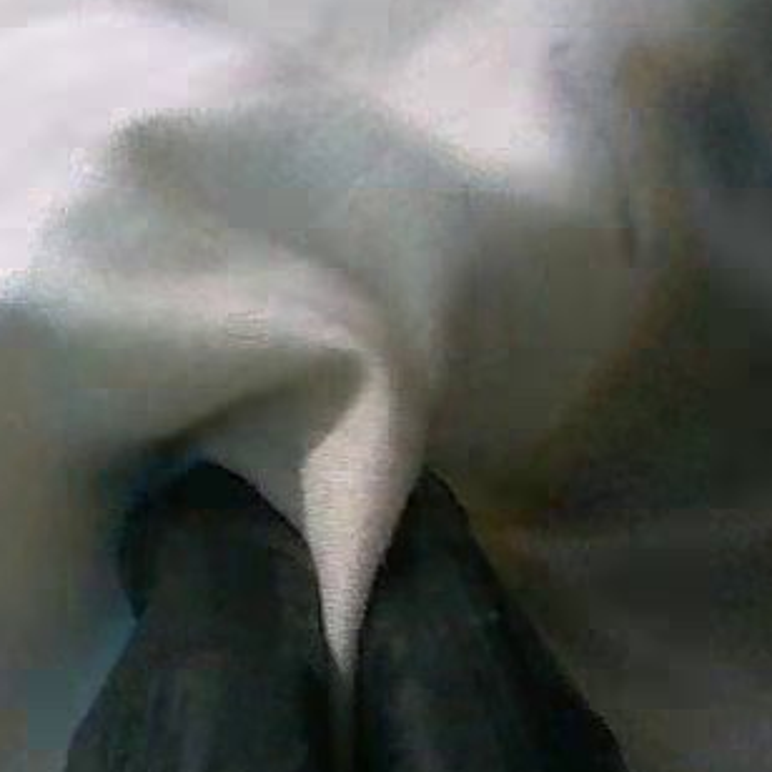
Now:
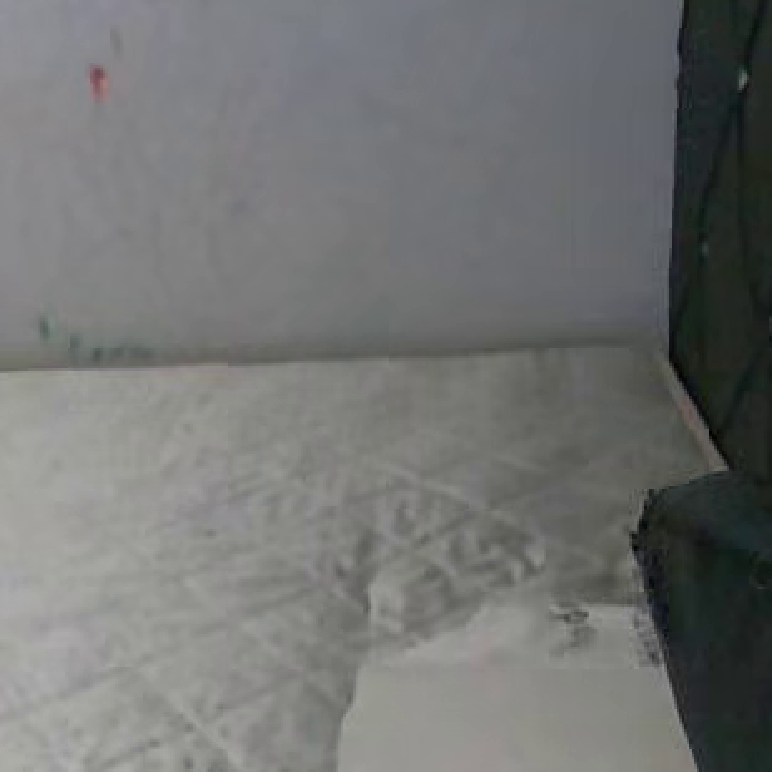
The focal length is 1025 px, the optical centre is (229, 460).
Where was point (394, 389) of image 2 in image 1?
out of view
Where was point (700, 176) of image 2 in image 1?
out of view
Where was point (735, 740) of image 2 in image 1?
on the gripper
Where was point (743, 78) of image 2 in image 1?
out of view
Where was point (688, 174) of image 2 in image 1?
out of view
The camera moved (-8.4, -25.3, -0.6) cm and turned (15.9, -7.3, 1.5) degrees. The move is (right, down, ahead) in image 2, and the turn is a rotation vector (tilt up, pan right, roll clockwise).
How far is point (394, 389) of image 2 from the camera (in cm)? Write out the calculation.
Match in image 1: out of view, so can't triangulate
Depth ≈ 124.9 cm
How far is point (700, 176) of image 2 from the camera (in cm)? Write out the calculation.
Match in image 1: out of view, so can't triangulate
Depth ≈ 104.5 cm
